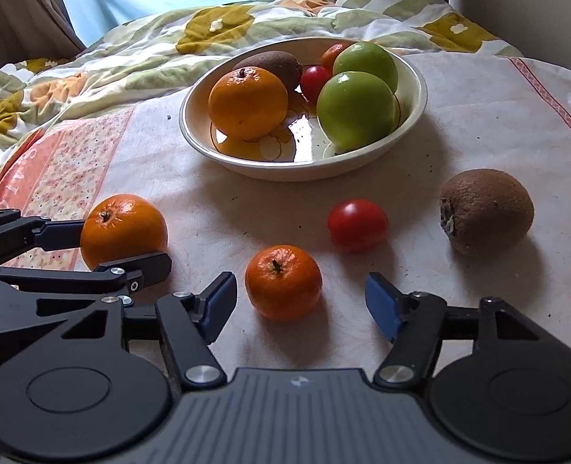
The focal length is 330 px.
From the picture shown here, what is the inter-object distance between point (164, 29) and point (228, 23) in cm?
29.1

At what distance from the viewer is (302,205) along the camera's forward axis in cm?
21.4

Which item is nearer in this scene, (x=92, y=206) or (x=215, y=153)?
(x=215, y=153)

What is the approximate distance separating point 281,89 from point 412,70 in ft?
0.370

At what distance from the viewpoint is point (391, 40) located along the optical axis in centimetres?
64.4

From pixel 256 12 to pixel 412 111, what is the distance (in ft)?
2.584

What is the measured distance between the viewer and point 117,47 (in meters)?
0.967

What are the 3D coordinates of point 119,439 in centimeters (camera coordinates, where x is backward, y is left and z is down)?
(-3.9, 2.6, 3.3)

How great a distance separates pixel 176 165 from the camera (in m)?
0.259

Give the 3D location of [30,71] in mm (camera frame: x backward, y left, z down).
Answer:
(-931, 1074, -624)

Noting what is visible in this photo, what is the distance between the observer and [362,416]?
48 mm

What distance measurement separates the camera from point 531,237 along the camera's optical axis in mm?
168

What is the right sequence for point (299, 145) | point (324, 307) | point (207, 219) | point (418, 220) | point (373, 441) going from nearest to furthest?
point (373, 441), point (324, 307), point (418, 220), point (207, 219), point (299, 145)

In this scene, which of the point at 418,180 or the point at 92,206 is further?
the point at 92,206

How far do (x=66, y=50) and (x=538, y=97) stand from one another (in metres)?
1.737

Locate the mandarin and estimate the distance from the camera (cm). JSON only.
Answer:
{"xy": [284, 281], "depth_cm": 15.3}

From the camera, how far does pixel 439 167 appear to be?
0.214 m

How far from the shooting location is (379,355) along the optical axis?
0.152 metres
